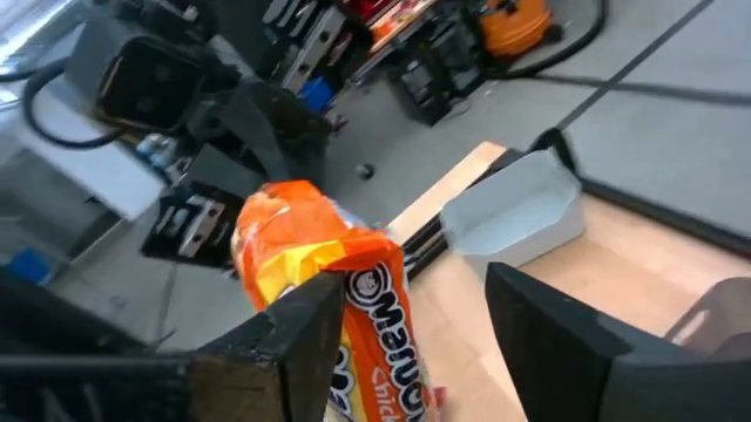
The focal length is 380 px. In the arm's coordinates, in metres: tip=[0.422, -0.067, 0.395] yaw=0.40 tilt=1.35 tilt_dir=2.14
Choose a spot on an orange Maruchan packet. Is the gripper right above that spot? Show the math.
Orange Maruchan packet: pixel (296, 240)
Spot straight below the gripper: (412, 278)
Gap right in the image ≈ -0.026 m
Gap up in the image ≈ 0.011 m
Image right, in the arm's axes = (cos(yaw), sin(yaw)) = (cos(0.40), sin(0.40)) = (0.921, 0.389)
Image up, in the arm's axes = (-sin(yaw), cos(yaw)) = (-0.389, 0.921)
Move = gap right × image right + gap up × image up = -0.026 × (0.921, 0.389) + 0.011 × (-0.389, 0.921) = (-0.028, 0.000) m
Target = tip + move = (0.422, -0.067) + (-0.028, 0.000) = (0.394, -0.067) m
Distance to move = √((-0.028)² + 0.000²) = 0.028 m
Lined up (within 0.02 m)? 0.028 ≥ 0.02, so no
